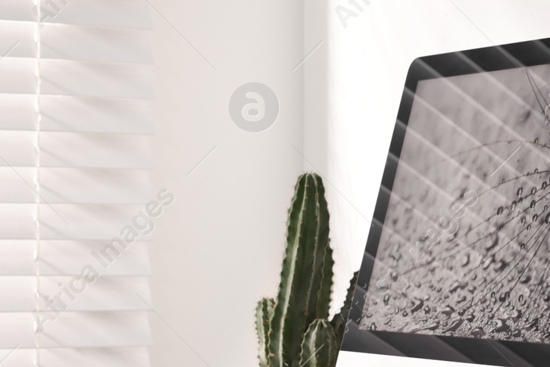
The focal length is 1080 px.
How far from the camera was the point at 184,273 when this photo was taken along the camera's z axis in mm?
1809

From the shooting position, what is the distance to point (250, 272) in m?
1.86

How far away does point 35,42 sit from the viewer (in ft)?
5.72

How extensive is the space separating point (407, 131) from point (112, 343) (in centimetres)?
66

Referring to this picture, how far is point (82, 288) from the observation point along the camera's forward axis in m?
1.73

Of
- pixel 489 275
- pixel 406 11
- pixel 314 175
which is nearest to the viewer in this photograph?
pixel 489 275

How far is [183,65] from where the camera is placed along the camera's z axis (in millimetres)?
1842

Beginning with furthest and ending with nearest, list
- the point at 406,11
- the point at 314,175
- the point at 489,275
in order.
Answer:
the point at 406,11 → the point at 314,175 → the point at 489,275

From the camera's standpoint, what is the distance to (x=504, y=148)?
3.85 feet

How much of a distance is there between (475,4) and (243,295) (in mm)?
645

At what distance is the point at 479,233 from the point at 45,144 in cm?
82

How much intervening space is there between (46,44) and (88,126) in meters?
0.14

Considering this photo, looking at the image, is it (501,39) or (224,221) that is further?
(224,221)

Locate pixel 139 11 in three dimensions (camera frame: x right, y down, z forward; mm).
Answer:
(-215, -274, 1795)

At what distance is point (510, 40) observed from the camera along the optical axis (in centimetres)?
145

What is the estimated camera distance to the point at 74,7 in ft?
5.77

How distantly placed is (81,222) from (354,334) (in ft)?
2.08

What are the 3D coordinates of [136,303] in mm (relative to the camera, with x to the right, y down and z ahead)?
(-219, 193, 1750)

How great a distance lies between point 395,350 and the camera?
3.90 feet

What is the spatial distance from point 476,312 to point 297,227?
340 millimetres

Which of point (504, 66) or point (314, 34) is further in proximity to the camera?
point (314, 34)

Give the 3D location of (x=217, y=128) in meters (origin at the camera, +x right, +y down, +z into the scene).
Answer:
(-0.10, -0.09, 1.86)

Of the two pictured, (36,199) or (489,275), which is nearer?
(489,275)
